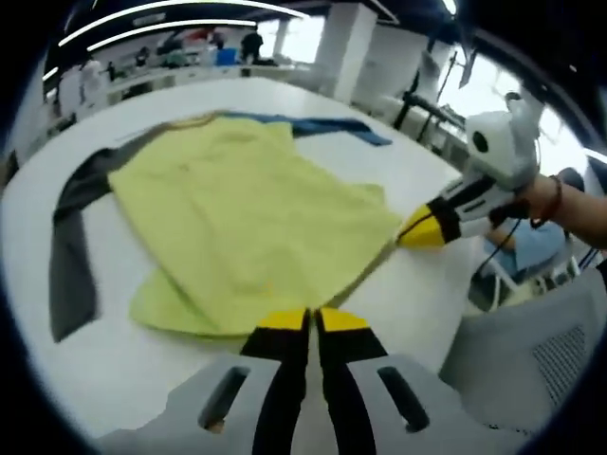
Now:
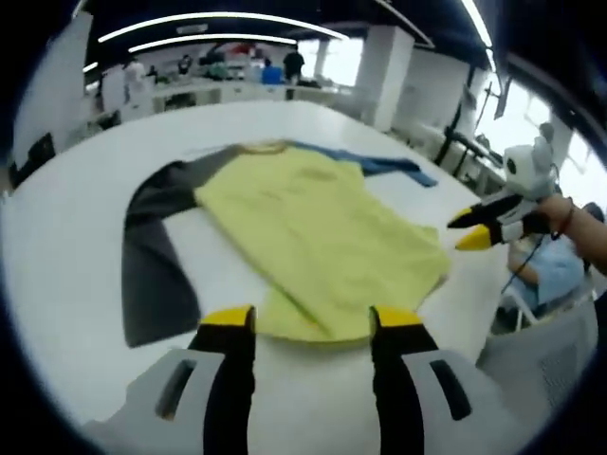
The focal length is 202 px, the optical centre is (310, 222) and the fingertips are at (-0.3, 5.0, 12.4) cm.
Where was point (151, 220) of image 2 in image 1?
[71, 213]
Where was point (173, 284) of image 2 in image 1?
[79, 277]
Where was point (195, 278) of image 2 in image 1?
[98, 268]
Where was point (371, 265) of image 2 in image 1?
[289, 236]
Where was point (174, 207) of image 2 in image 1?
[92, 196]
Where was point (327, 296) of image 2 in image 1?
[225, 279]
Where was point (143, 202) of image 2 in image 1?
[69, 196]
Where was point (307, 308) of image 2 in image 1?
[196, 293]
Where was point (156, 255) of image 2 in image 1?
[70, 248]
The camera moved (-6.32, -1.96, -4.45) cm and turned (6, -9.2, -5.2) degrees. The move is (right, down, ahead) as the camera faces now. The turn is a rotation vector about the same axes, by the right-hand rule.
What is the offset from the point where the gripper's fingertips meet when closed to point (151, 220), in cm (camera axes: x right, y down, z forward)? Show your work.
Match in image 1: (71, 213)
Lens distortion: too large to triangulate
Depth ≈ 19.5 cm
Right of the camera ≈ -20.1 cm
Down from the camera ≈ -0.3 cm
From the fingertips = (right, down, depth) - fingertips = (-20.1, -0.3, 19.5) - (-0.3, 5.0, 12.4) = (-19.8, -5.3, 7.1) cm
If I closed now, would that point be between the fingertips? no
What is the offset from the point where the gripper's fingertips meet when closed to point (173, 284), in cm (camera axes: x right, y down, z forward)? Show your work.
Match in image 1: (79, 277)
Lens distortion: too large to triangulate
Depth ≈ 15.2 cm
Right of the camera ≈ -13.1 cm
Down from the camera ≈ 5.9 cm
From the fingertips = (right, down, depth) - fingertips = (-13.1, 5.9, 15.2) - (-0.3, 5.0, 12.4) = (-12.8, 0.9, 2.8) cm
If I closed now, would that point be between the fingertips? no
